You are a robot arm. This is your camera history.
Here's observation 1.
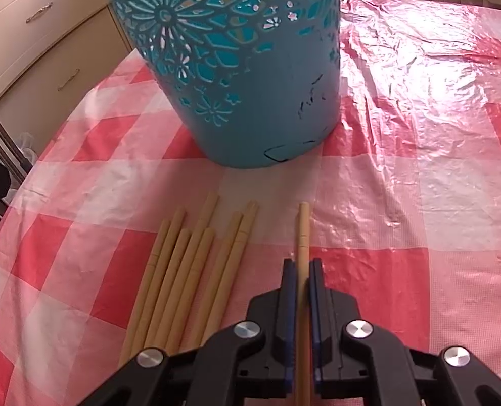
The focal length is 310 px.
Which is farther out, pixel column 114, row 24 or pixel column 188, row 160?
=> Pixel column 114, row 24.
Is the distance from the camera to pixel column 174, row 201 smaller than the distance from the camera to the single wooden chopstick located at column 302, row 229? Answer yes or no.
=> No.
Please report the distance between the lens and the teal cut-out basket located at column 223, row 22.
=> 10.5 centimeters.
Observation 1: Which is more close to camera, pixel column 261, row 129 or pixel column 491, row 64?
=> Pixel column 261, row 129.
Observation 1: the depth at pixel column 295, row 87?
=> 13.8 centimeters.
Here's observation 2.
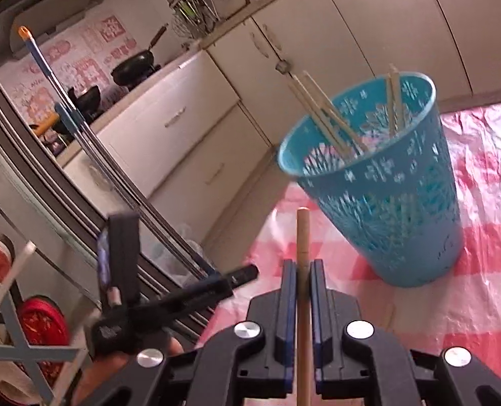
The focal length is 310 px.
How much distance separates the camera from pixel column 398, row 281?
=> 25.3 centimeters.
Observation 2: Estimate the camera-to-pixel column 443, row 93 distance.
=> 99.4 centimeters.
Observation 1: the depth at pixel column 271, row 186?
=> 16.7 centimeters.
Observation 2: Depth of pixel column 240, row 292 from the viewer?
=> 40.1 centimeters.
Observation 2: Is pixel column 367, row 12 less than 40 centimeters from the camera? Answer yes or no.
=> No.
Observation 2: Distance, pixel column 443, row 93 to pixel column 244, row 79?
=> 94.6 centimeters.
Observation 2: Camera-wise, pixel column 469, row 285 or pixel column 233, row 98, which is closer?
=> Pixel column 469, row 285.
